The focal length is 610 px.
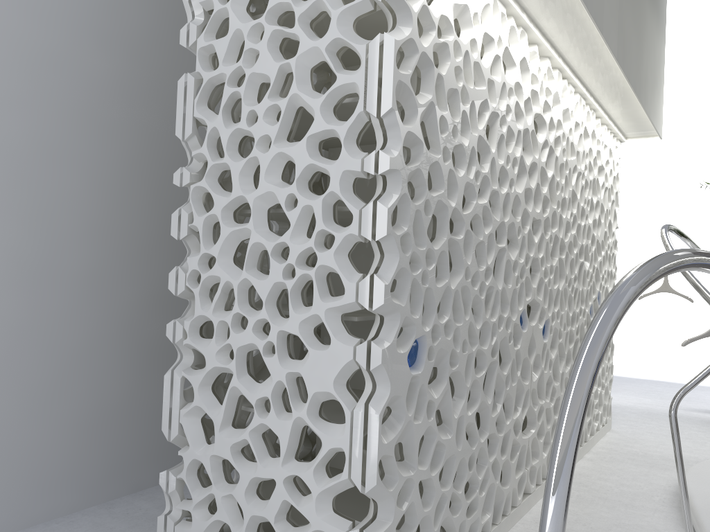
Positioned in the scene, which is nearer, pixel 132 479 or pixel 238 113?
pixel 238 113

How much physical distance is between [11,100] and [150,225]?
116cm

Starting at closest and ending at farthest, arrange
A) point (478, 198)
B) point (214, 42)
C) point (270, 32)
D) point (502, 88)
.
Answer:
point (270, 32) → point (214, 42) → point (478, 198) → point (502, 88)

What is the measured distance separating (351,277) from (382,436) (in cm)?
66

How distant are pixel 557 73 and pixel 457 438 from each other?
2801mm

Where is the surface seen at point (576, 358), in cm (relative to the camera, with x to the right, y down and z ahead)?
(54, 22, 149)

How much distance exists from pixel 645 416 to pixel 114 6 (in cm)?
698

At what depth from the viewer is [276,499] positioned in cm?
268

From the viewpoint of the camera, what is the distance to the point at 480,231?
10.9ft

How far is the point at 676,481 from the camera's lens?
4.92 m

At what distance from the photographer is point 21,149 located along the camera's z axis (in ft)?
11.4

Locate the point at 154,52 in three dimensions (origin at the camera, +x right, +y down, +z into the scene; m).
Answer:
(-1.38, -1.47, 4.23)

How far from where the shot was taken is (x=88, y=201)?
3835mm

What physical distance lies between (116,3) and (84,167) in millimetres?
1103

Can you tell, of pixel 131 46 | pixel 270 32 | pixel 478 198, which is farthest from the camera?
pixel 131 46

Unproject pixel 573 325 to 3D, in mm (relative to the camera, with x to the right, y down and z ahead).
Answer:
(1823, 501, 5140)

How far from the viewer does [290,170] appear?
3719mm

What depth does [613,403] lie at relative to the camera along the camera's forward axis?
26.5ft

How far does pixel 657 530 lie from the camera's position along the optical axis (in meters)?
3.91

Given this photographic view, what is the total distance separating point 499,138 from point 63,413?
10.1 ft

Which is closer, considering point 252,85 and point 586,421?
point 252,85

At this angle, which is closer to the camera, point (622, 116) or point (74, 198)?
point (74, 198)

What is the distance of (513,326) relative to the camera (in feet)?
12.4
